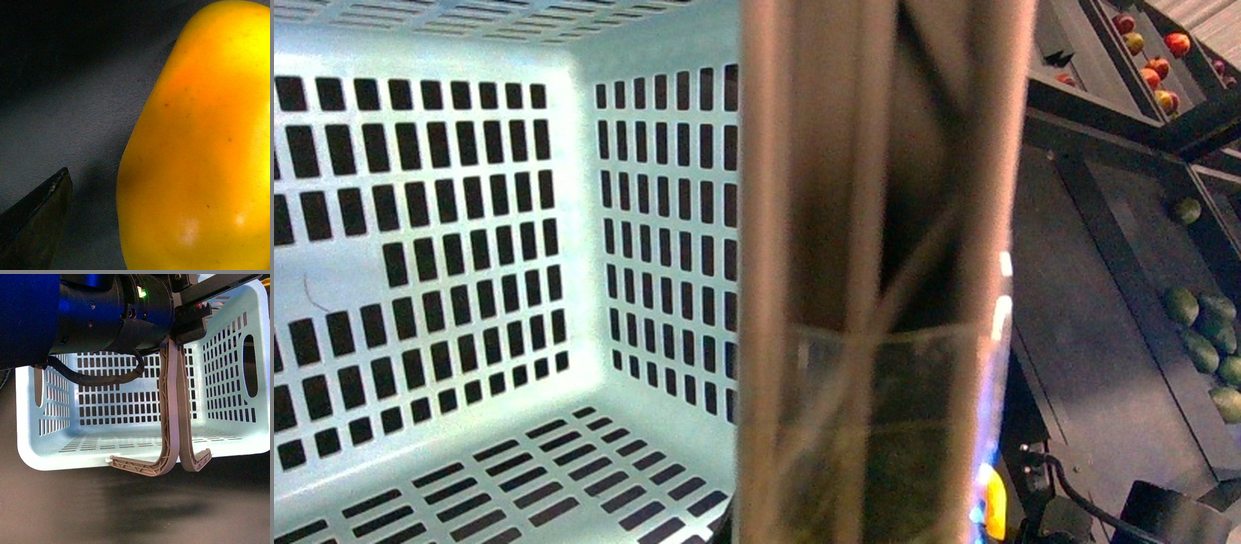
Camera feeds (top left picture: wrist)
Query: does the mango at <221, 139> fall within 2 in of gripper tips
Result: Yes
